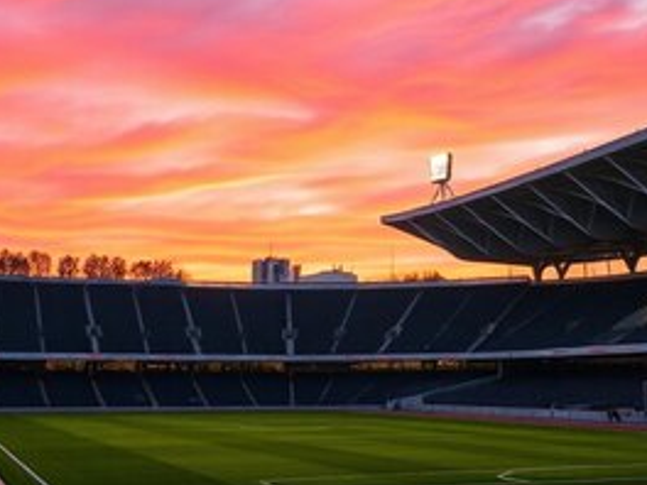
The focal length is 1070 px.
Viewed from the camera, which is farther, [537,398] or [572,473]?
[537,398]

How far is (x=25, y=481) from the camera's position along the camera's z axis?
32.6 metres

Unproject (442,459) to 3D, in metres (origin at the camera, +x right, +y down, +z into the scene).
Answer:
(4.24, 7.56, 38.28)

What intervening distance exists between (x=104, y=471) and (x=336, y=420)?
35.1m

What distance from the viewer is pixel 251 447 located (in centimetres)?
4528

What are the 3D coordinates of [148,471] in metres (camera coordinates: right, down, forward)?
(-5.32, 7.02, 34.87)

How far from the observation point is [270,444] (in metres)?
46.6

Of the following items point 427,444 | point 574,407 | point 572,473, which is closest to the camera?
point 572,473

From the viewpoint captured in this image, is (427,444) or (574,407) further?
(574,407)

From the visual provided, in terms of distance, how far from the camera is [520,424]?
6216 centimetres

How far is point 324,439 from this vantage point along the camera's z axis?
49596 millimetres

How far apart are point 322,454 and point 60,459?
9346 millimetres

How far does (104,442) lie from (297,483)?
21.1m

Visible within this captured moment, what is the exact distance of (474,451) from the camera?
41498mm

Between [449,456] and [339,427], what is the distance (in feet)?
70.0

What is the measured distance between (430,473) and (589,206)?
45.4 m

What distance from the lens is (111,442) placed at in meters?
49.6

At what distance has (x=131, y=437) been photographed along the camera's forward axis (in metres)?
52.8

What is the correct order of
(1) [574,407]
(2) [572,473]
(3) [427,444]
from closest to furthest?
1. (2) [572,473]
2. (3) [427,444]
3. (1) [574,407]

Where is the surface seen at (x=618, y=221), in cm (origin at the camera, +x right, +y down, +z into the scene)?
(2111, -143, 7498)

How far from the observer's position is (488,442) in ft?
155

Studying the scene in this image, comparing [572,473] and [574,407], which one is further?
[574,407]

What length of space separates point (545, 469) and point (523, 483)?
4357mm
